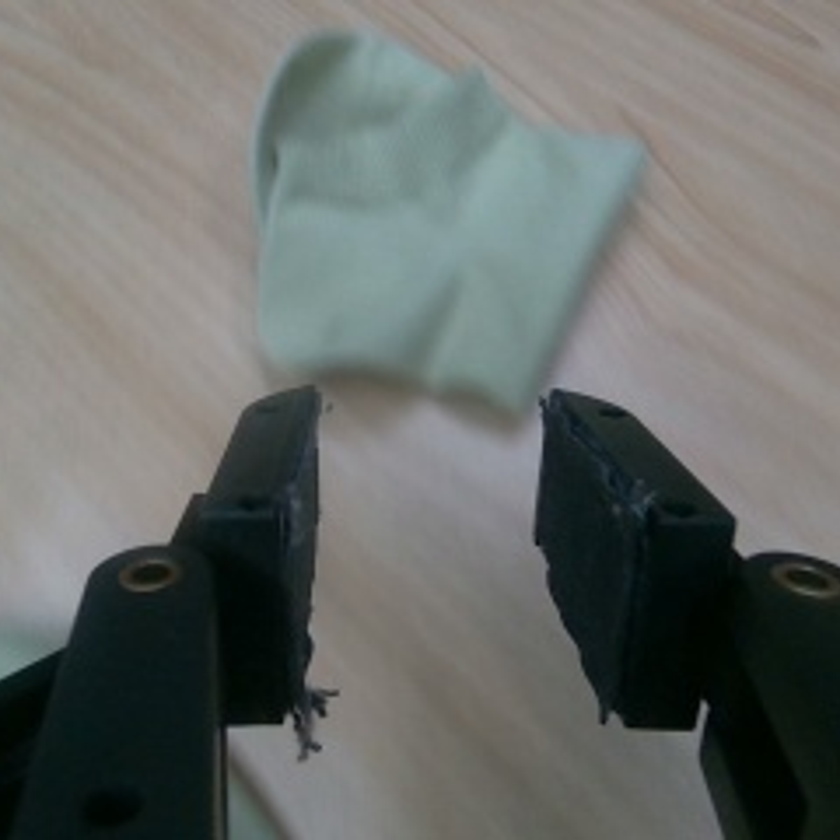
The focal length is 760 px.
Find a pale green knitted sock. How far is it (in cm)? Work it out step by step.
Position in the image: (435, 208)
Endpoints: (253, 174), (579, 290)
Size in pixels = sqrt((579 - 253)**2 + (290 - 174)**2) = 346 px
Actual size ~ 9.0 cm
Depth = focal length * actual size / size in pixels = 760 * 9.0 / 346 = 19.8 cm
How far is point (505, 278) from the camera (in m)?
0.196
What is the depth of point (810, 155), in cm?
20.6
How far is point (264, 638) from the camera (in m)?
0.078
